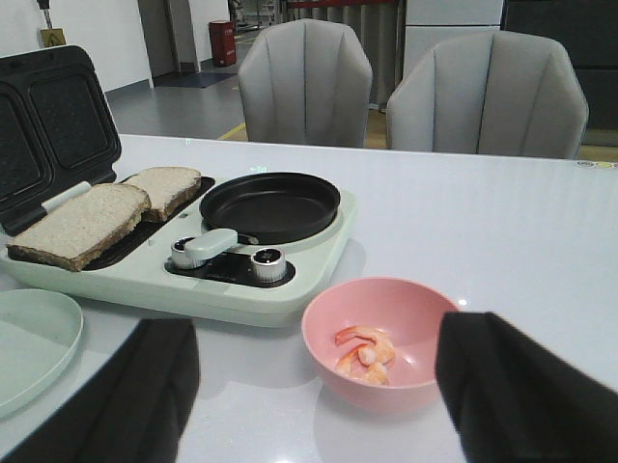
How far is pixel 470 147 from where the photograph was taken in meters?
1.332

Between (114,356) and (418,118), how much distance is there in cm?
129.3

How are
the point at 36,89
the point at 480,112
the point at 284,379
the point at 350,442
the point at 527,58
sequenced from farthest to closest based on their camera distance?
the point at 480,112, the point at 527,58, the point at 36,89, the point at 284,379, the point at 350,442

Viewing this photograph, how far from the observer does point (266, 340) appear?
1.497 feet

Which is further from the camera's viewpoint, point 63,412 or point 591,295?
point 591,295

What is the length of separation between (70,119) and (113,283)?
281mm

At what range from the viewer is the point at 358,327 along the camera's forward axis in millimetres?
432

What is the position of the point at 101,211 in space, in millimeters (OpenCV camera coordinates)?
(-229, -10, 536)

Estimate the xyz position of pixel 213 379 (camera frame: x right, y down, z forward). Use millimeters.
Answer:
(-81, 139, 416)

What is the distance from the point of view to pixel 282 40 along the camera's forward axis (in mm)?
1789

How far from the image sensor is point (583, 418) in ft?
0.215

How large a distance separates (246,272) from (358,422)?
166 mm

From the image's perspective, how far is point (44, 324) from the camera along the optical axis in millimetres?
483

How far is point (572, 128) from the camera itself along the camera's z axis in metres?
1.123

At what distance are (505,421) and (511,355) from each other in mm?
15

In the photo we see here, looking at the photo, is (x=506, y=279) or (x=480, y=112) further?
(x=480, y=112)

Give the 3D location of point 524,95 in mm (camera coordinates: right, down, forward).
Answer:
(559, -319, 1227)

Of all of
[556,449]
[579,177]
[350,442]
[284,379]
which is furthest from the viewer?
[579,177]

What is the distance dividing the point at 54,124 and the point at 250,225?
28.6 cm

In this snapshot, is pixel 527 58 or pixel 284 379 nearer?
pixel 284 379

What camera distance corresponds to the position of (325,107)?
1.832 m

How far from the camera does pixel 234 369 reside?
0.424 m

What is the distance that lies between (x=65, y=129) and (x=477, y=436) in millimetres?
653
